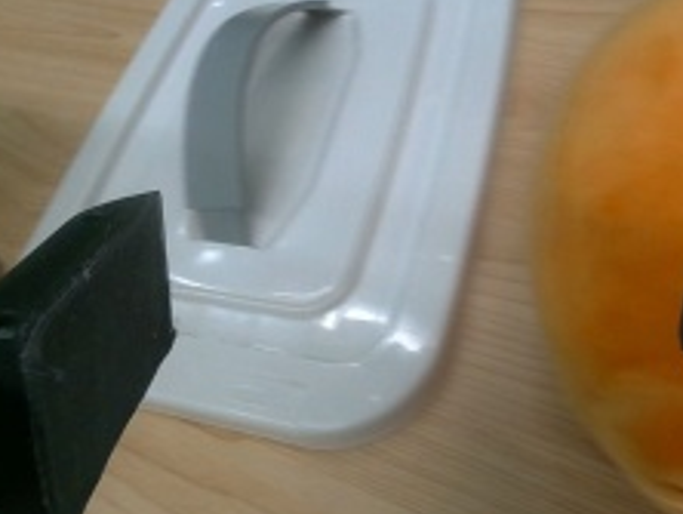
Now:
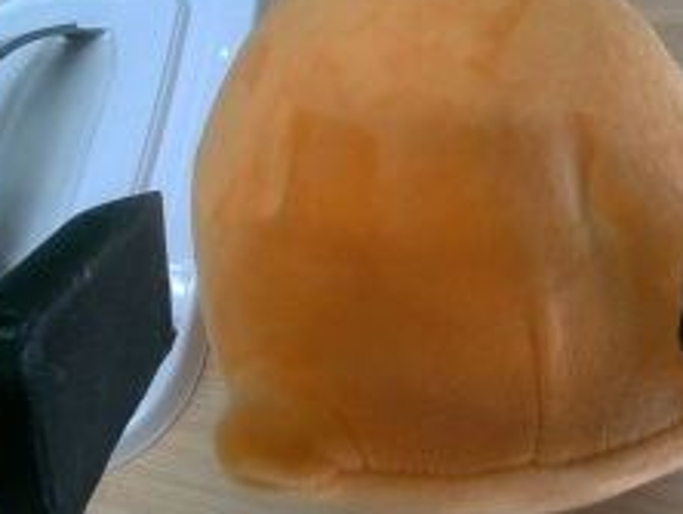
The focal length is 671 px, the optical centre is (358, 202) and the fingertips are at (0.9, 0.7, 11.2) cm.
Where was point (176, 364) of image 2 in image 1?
[425, 356]
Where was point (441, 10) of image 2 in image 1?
out of view
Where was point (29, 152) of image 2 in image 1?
[271, 119]
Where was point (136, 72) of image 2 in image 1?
[382, 57]
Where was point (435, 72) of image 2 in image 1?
out of view
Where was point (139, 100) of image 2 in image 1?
[385, 84]
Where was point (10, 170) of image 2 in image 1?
[255, 134]
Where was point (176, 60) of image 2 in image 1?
[423, 51]
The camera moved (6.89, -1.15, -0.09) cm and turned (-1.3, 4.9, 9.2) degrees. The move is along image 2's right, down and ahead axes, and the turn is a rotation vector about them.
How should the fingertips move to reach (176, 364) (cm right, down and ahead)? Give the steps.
In image 1: (425, 356)
Lens distortion: small
Without the rotation = (425, 356) rotated by (1.3, -4.9, -9.2) degrees = (390, 331)
Shift in x = 390 − 176 = 214 px
Pixels from centre = 390 − 358 = 32 px
Depth = (focal length × move right − pixels from centre × move ahead) ÷ shift = (671 × 6.89 − 32 × (-0.09)) ÷ 214 = (4623.19 − (-2.88)) ÷ 214 = 4626.07 ÷ 214 = 21.6 cm
Right of the camera = (x − centre x) × depth ÷ focal length = (176 − 358) × 21.6 ÷ 671 = -5.9 cm
Down from the camera = (y − centre y) × depth ÷ focal length = (364 − 202) × 21.6 ÷ 671 = 5.2 cm
Offset = (right, down, depth) − fingertips = (-5.9, 5.2, 21.6) − (0.9, 0.7, 11.2) = (-6.8, 4.5, 10.4) cm
If I closed now, would that point be between the fingertips? no
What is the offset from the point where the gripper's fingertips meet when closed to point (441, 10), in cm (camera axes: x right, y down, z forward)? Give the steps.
In image 1: out of view, so can't triangulate
Estimated depth ≈ 12.7 cm
Right of the camera = (x − centre x) × depth ÷ focal length = (441 − 358) × 12.7 ÷ 671 = 1.6 cm
Down from the camera = (y − centre y) × depth ÷ focal length = (10 − 202) × 12.7 ÷ 671 = -3.6 cm
Offset = (right, down, depth) − fingertips = (1.6, -3.6, 12.7) − (0.9, 0.7, 11.2) = (0.7, -4.3, 1.5) cm
If I closed now, would that point be between the fingertips? no
